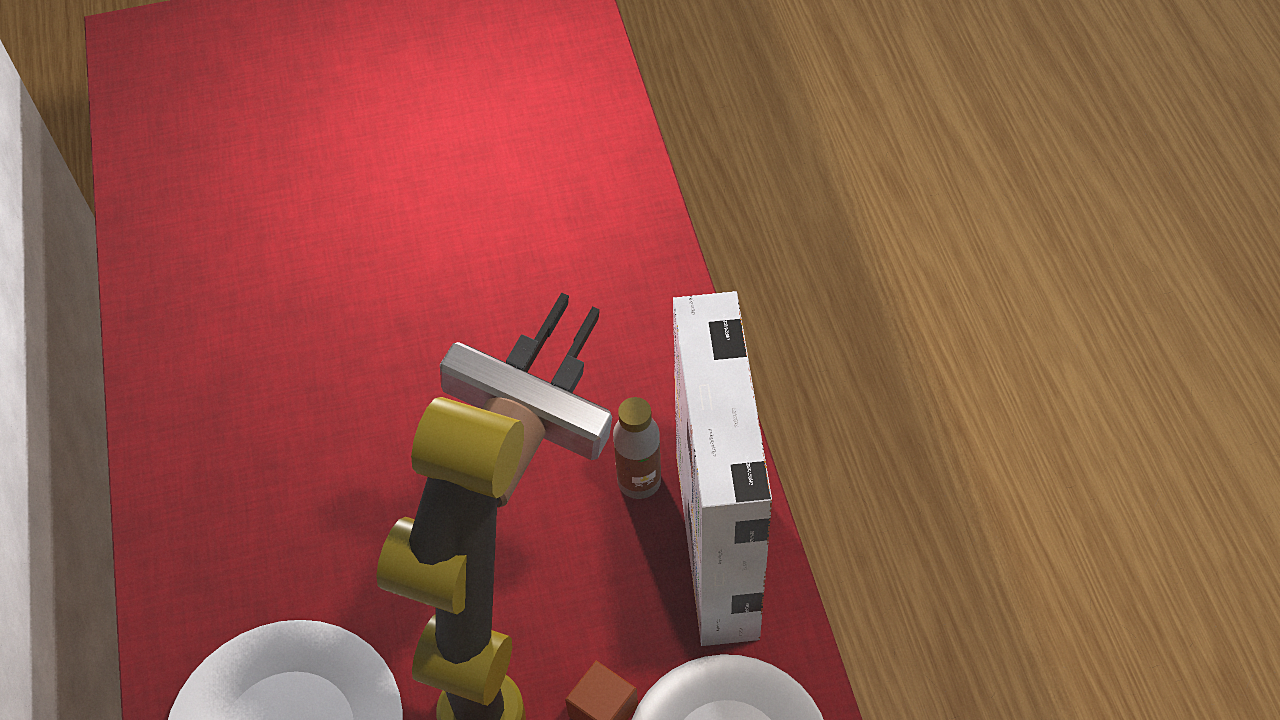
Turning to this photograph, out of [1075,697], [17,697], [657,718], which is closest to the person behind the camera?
[657,718]

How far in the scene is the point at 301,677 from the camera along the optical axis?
1358 mm

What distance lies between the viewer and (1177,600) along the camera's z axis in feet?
7.331

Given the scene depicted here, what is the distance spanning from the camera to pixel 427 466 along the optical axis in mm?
1062

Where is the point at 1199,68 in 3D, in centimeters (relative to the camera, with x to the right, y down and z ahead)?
(106.1, -55.3, 283.2)

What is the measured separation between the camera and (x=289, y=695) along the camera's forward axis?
1.349 meters

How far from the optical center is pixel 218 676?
4.436 ft

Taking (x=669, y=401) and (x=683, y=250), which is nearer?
(x=669, y=401)

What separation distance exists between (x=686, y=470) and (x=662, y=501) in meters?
0.144

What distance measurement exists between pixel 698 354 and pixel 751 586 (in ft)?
0.685

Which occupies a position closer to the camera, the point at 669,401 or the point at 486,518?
the point at 486,518

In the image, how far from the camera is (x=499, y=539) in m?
1.434

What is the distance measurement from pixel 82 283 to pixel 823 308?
1194mm

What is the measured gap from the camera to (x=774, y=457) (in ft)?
7.850

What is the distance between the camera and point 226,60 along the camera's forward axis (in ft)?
5.916

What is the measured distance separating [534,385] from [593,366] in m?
0.346

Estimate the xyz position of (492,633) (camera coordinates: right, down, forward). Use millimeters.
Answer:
(-119, 221, 1206)

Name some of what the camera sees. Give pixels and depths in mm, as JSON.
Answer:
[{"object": "bottle", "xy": [637, 449], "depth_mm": 1377}]
